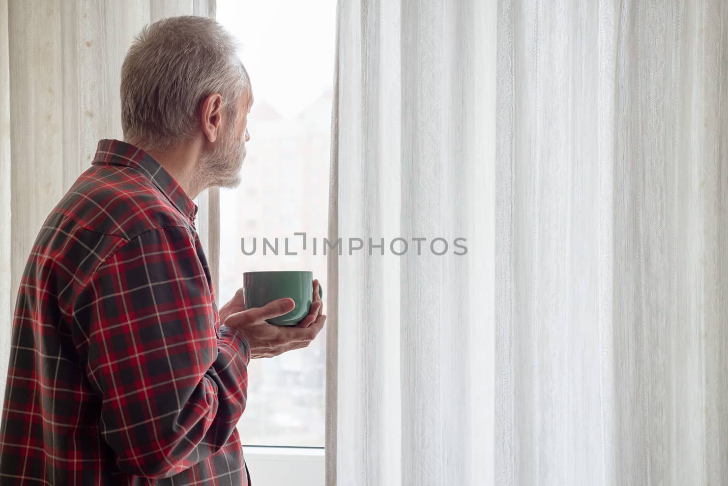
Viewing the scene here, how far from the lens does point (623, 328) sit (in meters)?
1.21

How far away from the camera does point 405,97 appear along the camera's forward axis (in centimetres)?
125

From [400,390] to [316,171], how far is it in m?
0.58

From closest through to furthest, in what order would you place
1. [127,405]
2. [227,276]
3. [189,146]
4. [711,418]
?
[127,405] < [189,146] < [711,418] < [227,276]

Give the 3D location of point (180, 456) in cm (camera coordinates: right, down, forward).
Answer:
(-19, 22, 59)

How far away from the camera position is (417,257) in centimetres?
124

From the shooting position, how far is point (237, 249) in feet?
4.67

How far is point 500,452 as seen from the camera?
1.22 m

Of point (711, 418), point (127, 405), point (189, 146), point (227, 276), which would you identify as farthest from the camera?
point (227, 276)

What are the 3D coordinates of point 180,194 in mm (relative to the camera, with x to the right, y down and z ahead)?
(-242, -64, 743)

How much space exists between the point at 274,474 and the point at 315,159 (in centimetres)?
79

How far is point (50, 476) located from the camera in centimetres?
64

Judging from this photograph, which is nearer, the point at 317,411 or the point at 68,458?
the point at 68,458

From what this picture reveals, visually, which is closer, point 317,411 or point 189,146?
point 189,146

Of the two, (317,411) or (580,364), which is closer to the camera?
(580,364)

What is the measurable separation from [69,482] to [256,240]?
86cm

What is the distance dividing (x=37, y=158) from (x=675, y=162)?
1.43 metres

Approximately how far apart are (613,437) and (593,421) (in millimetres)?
51

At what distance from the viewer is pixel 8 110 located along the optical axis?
1.37 metres

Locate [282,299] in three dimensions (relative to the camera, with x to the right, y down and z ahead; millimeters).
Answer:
(-106, 74, 739)

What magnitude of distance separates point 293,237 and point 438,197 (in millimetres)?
399

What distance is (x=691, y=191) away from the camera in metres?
1.22

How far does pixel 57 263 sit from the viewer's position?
23.8 inches
